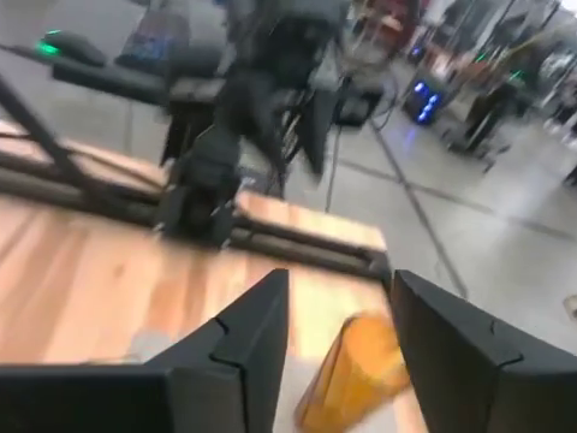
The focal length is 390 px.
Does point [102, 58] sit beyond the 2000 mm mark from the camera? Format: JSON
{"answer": false}

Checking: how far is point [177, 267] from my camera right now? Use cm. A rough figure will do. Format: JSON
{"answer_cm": 59}

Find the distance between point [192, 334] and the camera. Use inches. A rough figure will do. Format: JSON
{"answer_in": 3}

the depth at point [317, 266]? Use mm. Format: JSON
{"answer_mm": 716}

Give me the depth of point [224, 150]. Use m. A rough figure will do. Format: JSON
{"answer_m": 0.41}

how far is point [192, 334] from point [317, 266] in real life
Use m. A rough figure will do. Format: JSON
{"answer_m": 0.66}

